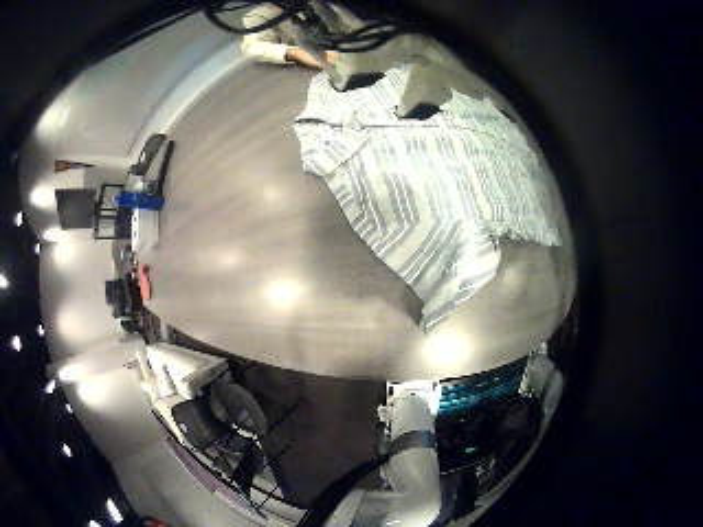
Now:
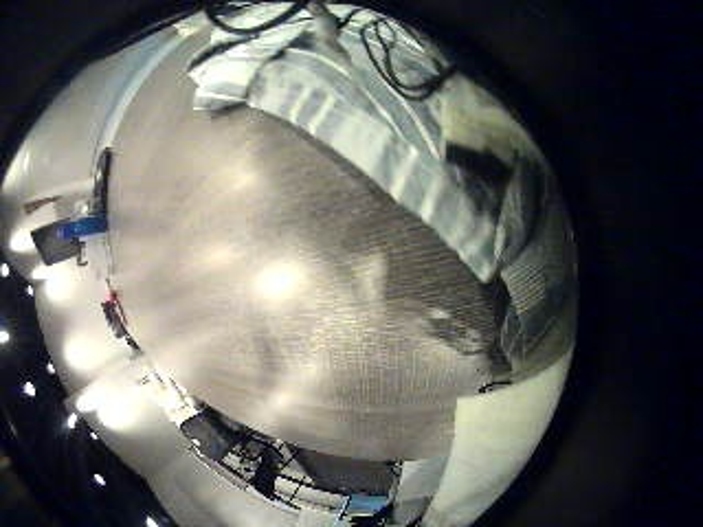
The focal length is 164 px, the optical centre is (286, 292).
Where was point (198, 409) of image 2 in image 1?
[196, 394]
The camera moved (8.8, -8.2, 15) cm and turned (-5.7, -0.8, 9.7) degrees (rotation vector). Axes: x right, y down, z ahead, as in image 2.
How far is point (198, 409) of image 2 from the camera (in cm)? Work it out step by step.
In image 1: (196, 394)
Lens distortion: too large to triangulate
Estimated depth ≈ 98.9 cm
